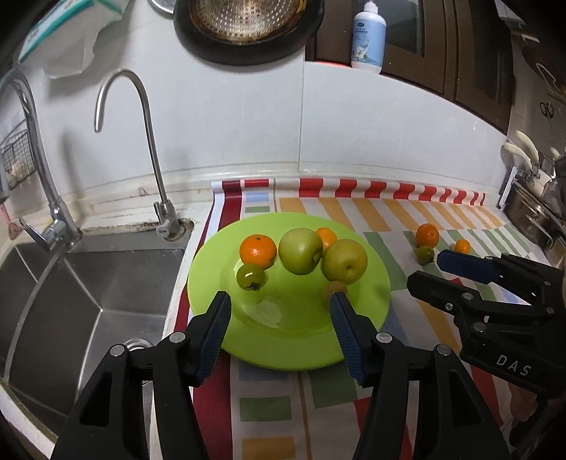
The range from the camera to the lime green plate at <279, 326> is 0.192 meters.
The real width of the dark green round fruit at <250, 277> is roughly 0.029 meters.
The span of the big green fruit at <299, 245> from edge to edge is 0.048 meters.
